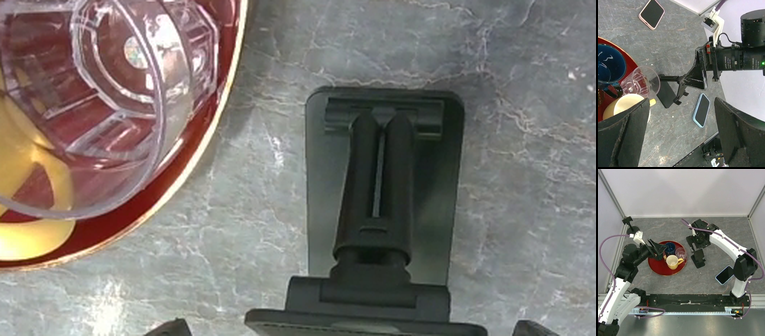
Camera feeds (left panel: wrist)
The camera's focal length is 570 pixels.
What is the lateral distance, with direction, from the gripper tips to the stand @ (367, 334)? 5 millimeters to the right
